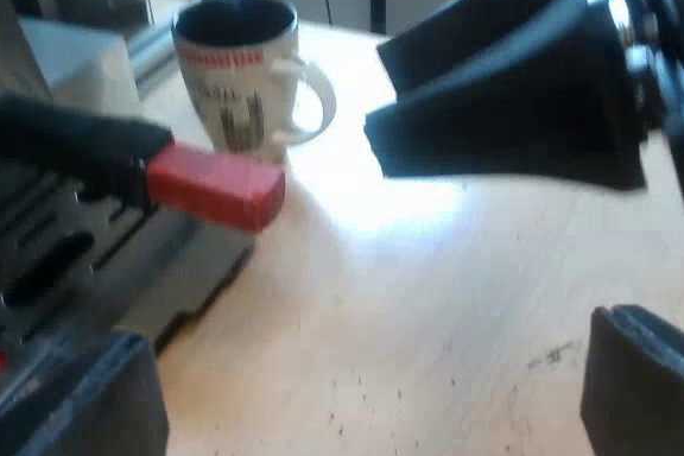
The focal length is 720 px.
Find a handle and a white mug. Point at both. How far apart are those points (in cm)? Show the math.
Handle: at (295, 67), depth ≈ 45.5 cm
White mug: at (241, 84), depth ≈ 45.6 cm
Difference in the image plane ≈ 3.6 cm
Depth difference = 45.6 − 45.5 = 0.1 cm
Total distance = √(difference in the image plane² + depth difference²) = √(3.6² + 0.1²) = 3.6 cm
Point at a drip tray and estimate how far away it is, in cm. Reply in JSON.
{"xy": [62, 264], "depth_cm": 36.3}
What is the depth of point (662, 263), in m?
0.43
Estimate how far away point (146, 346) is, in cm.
11.5
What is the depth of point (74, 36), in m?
0.50
